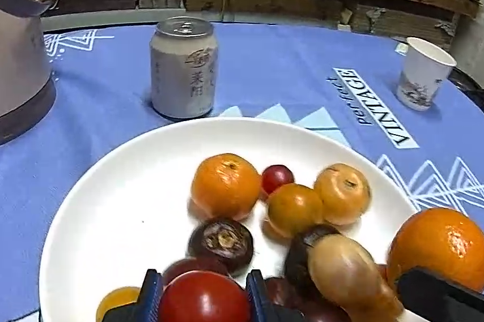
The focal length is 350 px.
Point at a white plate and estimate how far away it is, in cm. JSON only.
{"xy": [101, 214], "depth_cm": 22.9}
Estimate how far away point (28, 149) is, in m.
0.301
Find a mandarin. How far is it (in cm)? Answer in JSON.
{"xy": [440, 248], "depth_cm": 10.6}
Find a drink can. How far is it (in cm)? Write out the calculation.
Position in the image: (183, 70)
Edges: (149, 68), (217, 68)
Size in pixels = 217 - 149 = 68 px
Physical size ≈ 6.3 cm
Depth = focal length · physical size / size in pixels = 350 · 6.3 / 68 = 32.4 cm
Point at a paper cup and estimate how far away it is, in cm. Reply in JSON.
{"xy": [424, 73], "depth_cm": 36.0}
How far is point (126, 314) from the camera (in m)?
0.094
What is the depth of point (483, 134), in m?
0.378
